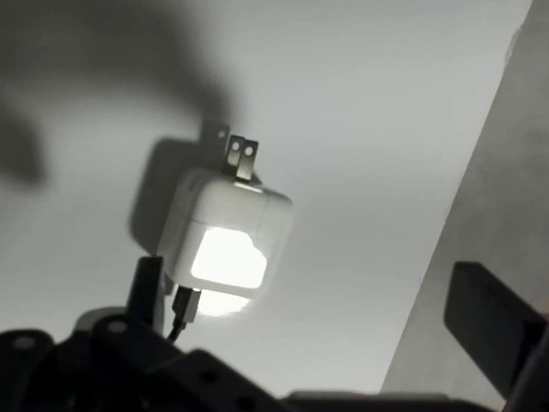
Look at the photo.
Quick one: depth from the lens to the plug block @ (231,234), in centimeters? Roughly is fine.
20 centimeters
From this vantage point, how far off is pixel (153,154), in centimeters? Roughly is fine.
21 centimeters
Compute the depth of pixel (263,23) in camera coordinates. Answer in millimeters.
215 millimeters
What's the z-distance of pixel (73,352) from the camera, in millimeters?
109 millimeters
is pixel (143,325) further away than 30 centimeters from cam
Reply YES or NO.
NO
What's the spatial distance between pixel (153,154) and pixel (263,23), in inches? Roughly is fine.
3 inches
